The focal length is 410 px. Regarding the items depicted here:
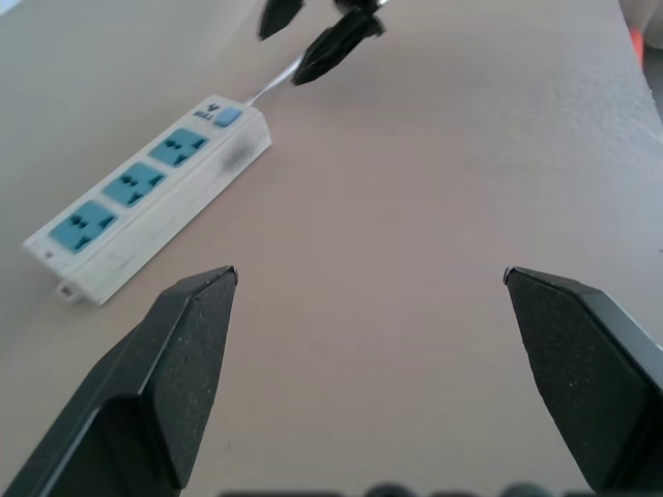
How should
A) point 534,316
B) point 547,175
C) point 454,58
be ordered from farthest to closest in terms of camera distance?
point 454,58 → point 547,175 → point 534,316

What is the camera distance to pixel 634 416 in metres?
0.06

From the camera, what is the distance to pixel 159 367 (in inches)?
2.45

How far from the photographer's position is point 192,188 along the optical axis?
0.956 ft

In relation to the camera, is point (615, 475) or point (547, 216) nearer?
point (615, 475)

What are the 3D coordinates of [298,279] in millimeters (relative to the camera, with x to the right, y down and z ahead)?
(-20, 18, 253)

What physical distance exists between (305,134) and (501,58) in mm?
194

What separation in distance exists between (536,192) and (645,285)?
0.276ft

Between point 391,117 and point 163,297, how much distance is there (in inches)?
11.62

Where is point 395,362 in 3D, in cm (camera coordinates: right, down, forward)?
(3.3, 5.9, 21.3)

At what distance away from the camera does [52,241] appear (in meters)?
0.26

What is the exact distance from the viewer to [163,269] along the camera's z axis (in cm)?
27.3

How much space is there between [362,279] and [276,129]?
0.17 metres

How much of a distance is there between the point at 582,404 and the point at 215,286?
0.245 ft

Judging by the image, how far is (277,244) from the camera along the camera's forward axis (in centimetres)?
27.3

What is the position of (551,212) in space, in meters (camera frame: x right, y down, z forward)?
(0.140, -0.024, 0.258)

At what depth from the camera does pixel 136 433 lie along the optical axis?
61mm

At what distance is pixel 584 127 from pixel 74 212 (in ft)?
1.20

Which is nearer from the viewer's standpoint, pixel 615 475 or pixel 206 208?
pixel 615 475

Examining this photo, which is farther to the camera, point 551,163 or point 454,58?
point 454,58

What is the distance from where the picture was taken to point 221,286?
0.09 meters

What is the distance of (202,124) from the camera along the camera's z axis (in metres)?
0.31

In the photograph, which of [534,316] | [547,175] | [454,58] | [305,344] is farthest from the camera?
[454,58]
